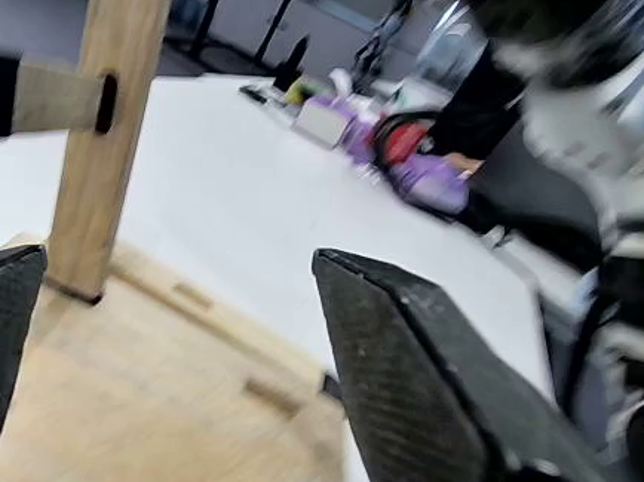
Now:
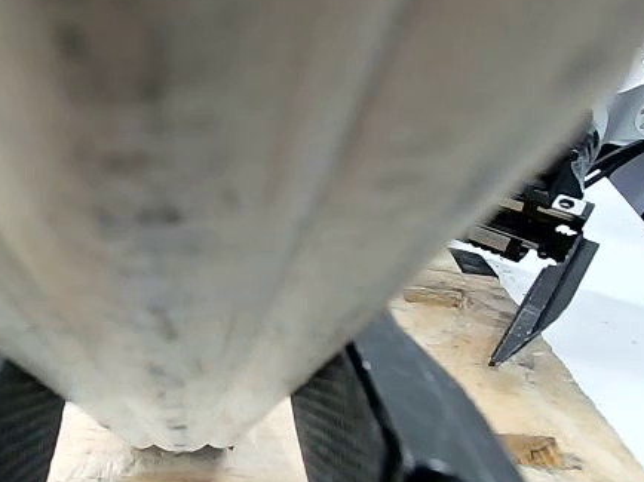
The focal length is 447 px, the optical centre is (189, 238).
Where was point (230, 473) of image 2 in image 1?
out of view
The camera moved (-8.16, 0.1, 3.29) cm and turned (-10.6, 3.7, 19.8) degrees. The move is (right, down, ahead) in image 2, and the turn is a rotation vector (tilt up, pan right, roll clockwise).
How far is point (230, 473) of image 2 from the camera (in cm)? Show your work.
Match in image 1: out of view, so can't triangulate
Estimated depth ≈ 13.9 cm
